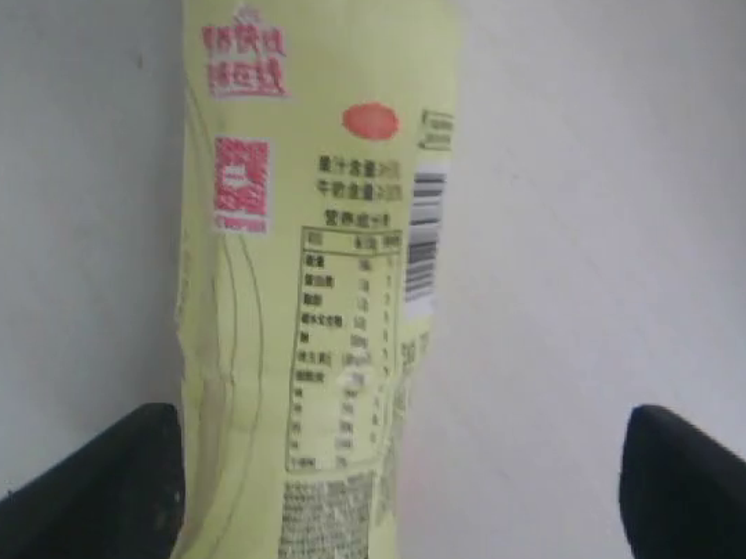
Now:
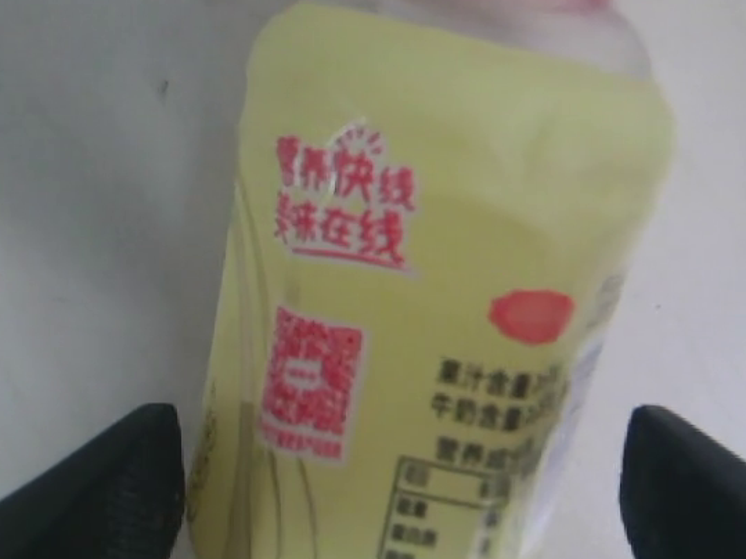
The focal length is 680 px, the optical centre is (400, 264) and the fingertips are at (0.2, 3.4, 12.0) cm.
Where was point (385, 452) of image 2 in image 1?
[293, 223]
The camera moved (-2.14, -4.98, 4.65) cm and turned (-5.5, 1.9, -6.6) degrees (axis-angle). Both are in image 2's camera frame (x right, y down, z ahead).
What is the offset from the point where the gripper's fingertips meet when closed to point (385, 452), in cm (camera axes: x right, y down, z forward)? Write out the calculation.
Match in image 1: (293, 223)
Lens distortion: small
Without the rotation = (293, 223) rotated by (5.5, -1.9, 6.6) degrees = (278, 143)
Parallax in y = 143 - 452 = -309 px
Pixels from centre = 143 - 264 = -121 px
Depth = (focal length · move down - pixels from centre · move ahead) / parallax = (680 · (-4.98) - (-121) · 4.65) / (-309) = (-3386.4 - (-562.65)) / (-309) = -2823.75 / (-309) = 9.1 cm
Right of the camera = (x - centre x) · depth / focal length = (385 - 400) · 9.1 / 680 = -0.2 cm
Down from the camera = (y - centre y) · depth / focal length = (452 - 264) · 9.1 / 680 = 2.5 cm
From the fingertips = (right, down, depth) - fingertips = (-0.2, 2.5, 9.1) - (0.2, 3.4, 12.0) = (-0.4, -0.9, -2.9) cm
Would closing now pinch that exact spot? maybe
